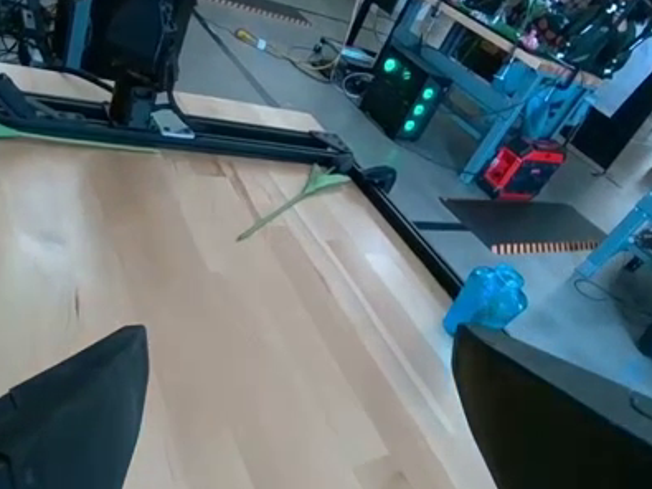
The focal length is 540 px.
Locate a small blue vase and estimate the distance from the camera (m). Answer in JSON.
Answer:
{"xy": [489, 298], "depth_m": 0.641}

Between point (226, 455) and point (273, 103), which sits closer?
point (226, 455)

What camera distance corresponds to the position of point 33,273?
18.40 inches

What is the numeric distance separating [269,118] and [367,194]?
9.35 inches

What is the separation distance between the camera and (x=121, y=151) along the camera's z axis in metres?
0.694

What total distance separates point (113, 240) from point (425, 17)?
4.007m

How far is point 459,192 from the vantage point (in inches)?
138.36

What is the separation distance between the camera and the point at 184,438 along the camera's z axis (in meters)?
0.407

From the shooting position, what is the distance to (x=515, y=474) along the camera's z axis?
9.5cm

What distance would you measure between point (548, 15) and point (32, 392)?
12.994ft

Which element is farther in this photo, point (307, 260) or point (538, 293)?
point (538, 293)

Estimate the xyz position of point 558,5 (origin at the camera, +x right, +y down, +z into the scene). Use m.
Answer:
(1.397, -1.449, 3.498)

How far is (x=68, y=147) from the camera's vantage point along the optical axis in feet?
2.128

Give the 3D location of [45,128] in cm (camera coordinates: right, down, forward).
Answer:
(-35.0, -14.6, 63.4)

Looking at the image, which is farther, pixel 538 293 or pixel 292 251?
pixel 538 293

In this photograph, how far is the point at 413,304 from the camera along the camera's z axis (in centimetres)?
69.5

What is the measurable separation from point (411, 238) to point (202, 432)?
18.97 inches

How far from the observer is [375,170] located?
0.910 meters
